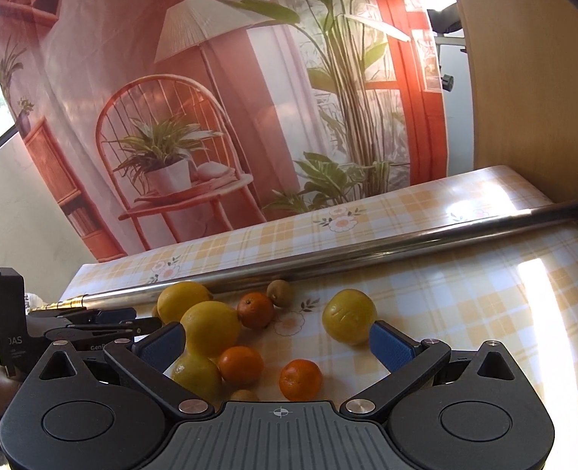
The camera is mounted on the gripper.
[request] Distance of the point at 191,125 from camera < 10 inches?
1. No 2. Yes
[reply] 1.
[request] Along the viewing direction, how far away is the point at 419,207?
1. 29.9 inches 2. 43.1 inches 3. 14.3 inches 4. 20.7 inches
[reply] 3.
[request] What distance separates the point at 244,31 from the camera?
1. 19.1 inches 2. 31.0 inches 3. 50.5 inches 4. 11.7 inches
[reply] 1.
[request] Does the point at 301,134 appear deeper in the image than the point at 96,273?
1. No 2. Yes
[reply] 2.
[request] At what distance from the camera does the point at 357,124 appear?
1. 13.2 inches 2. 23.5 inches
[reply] 2.
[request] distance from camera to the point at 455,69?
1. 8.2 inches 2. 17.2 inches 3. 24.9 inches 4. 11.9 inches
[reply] 3.
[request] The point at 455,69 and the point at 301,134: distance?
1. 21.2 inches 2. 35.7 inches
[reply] 1.
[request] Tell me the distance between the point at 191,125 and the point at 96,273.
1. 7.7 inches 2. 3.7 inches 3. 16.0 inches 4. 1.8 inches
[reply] 3.
